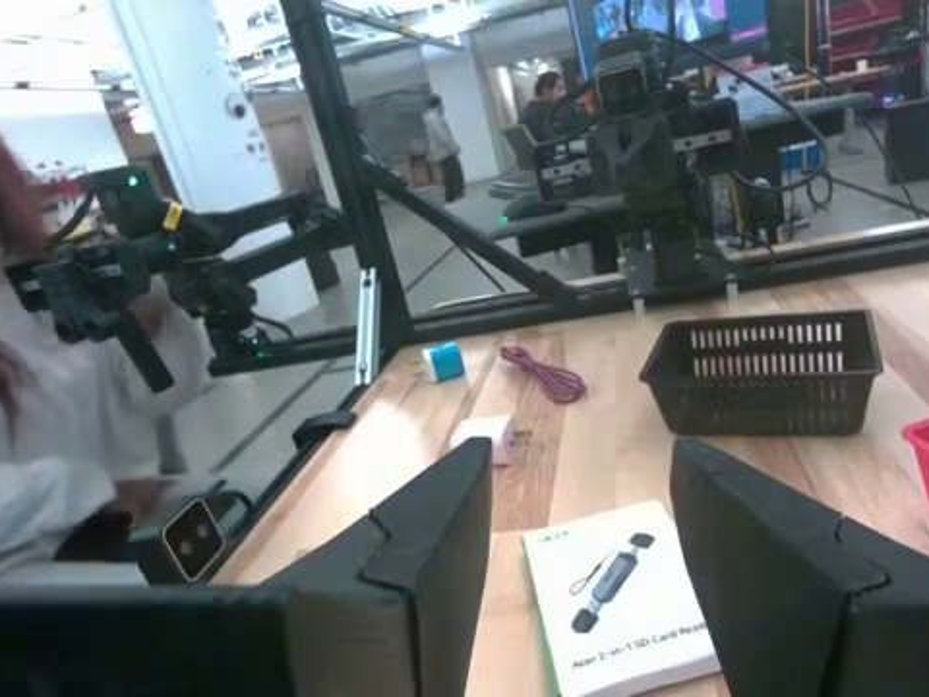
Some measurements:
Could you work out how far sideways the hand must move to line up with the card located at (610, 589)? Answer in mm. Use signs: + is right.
+33
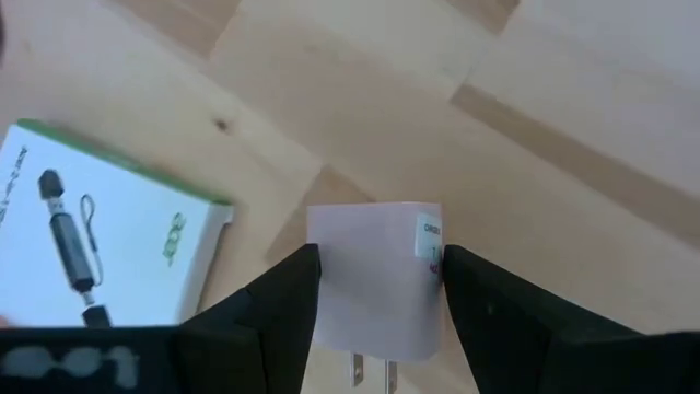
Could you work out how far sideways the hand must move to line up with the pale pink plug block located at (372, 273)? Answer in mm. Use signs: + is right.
-4
